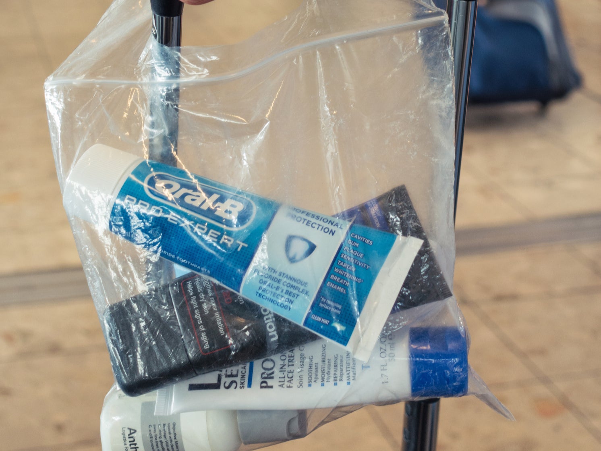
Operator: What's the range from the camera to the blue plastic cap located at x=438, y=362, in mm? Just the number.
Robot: 389
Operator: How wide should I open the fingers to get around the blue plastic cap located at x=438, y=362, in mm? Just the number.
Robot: 29
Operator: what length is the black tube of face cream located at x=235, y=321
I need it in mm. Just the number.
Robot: 142
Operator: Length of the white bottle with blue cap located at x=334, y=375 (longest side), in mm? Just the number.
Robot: 130
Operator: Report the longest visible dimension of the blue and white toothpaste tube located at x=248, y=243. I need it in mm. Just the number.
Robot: 143
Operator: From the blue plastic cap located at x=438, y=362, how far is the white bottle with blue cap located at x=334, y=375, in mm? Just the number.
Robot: 44
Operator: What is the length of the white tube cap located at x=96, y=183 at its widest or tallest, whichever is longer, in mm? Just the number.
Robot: 33
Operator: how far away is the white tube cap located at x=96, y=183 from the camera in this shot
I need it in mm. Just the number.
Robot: 394
